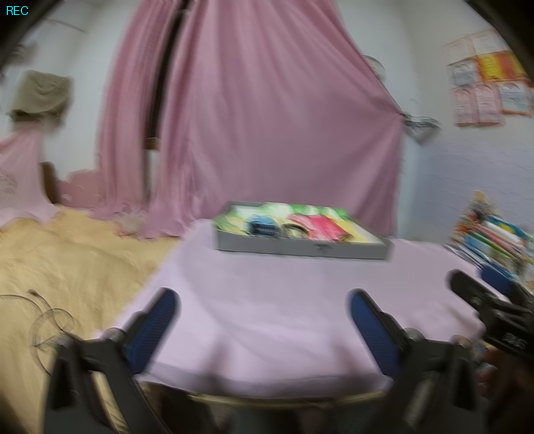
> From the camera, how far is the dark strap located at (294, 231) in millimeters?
373
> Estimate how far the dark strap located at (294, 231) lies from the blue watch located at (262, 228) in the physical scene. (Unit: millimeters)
62
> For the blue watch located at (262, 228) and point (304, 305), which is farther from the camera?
blue watch located at (262, 228)
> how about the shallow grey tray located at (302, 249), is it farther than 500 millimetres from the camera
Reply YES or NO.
NO.
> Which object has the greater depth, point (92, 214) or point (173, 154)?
point (92, 214)
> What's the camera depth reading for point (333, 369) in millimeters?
142
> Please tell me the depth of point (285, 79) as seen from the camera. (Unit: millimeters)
1003
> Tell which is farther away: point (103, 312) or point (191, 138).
point (191, 138)
